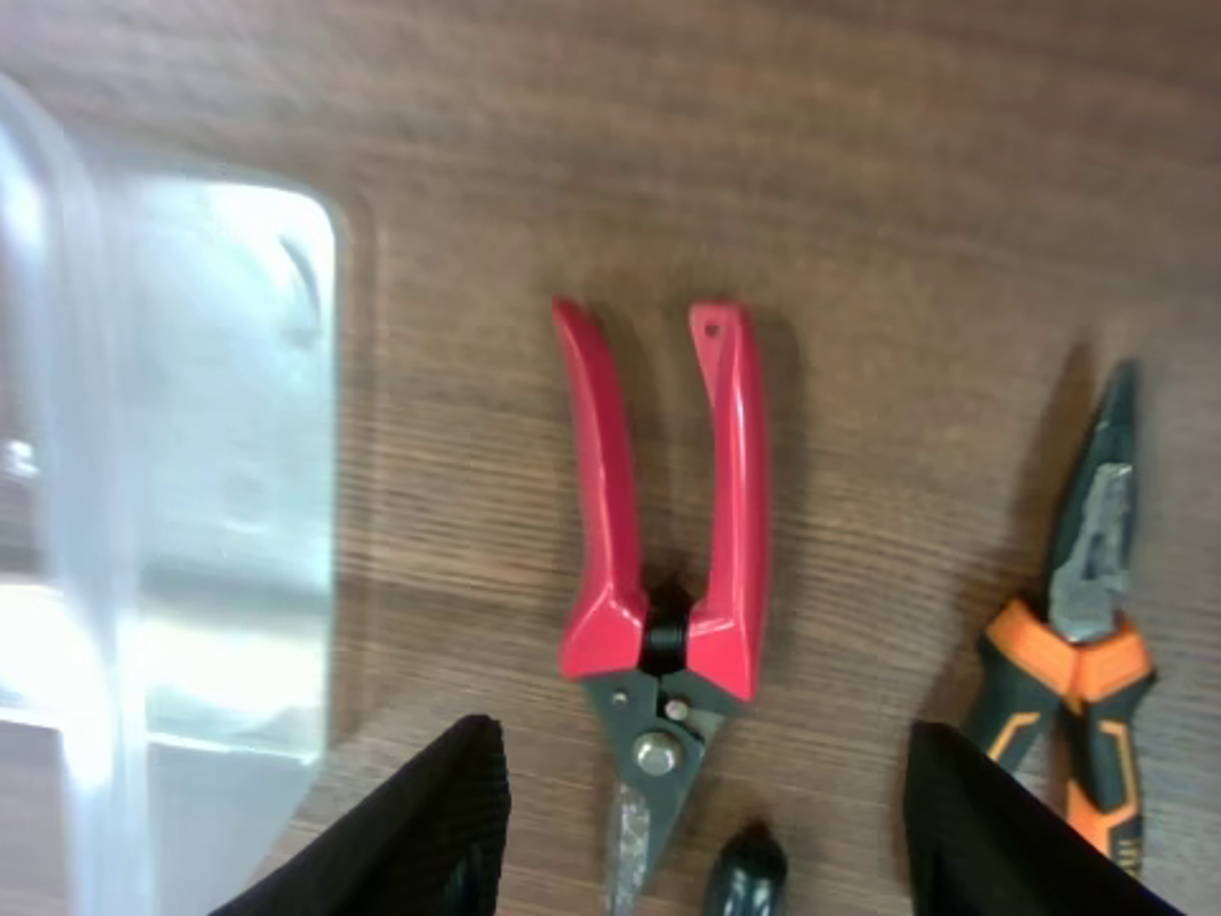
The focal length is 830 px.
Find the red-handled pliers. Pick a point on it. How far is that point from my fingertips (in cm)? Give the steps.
Where the fingertips would meet: pixel (705, 758), depth ~ 9.5 cm
Red-handled pliers: pixel (660, 650), depth ~ 20.7 cm
Ahead = object depth - fingertip depth = 20.7 - 9.5 = 11.2 cm
Right of the fingertips ~ -1.2 cm
Down from the fingertips ~ 1.4 cm
Distance = sqrt(ahead**2 + right**2 + down**2) = sqrt(11.2**2 + (-1.2)**2 + 1.4**2) = 11.4 cm
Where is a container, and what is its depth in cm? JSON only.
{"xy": [118, 265], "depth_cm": 20.2}
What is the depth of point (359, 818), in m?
0.07
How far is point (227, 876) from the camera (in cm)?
25.0
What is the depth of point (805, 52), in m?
0.18
